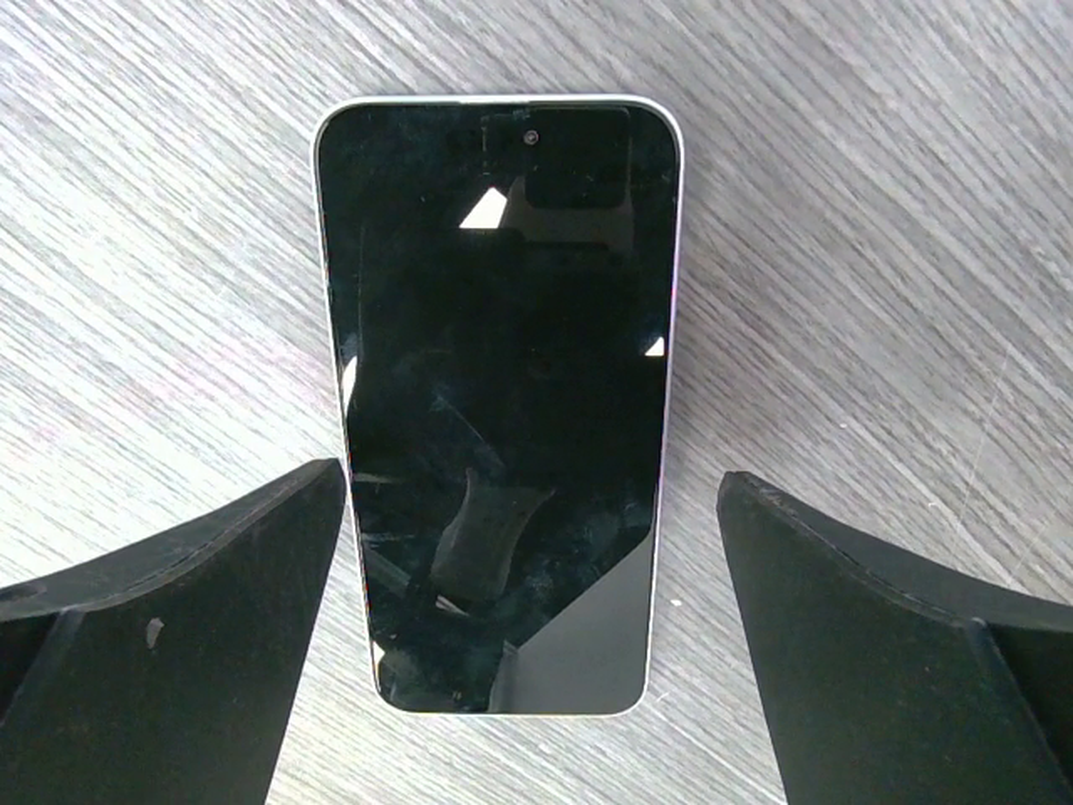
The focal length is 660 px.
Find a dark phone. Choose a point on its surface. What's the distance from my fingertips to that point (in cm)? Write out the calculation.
Where the fingertips would meet: at (526, 481), depth ≈ 14.9 cm
Dark phone: at (500, 235), depth ≈ 13.9 cm
Forward = object depth − fingertip depth = 13.9 − 14.9 = -1.0 cm
Right of the fingertips ≈ -0.5 cm
Down from the fingertips ≈ -5.3 cm
Straight-line distance = √(forward² + right² + down²) = √((-1.0)² + (-0.5)² + (-5.3)²) = 5.4 cm
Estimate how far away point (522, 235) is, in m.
0.14
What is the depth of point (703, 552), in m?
0.17
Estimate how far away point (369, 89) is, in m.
0.14
